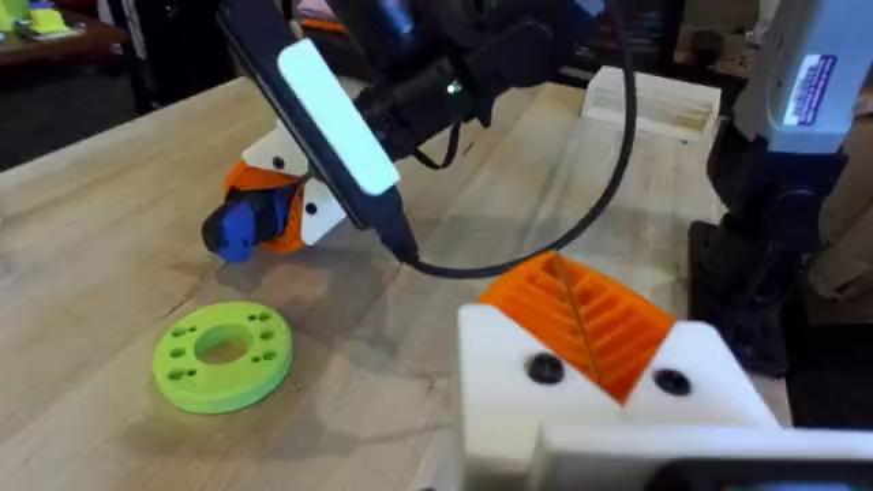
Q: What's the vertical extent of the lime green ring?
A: About 2.1 centimetres.
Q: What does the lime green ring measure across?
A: About 8.8 centimetres.
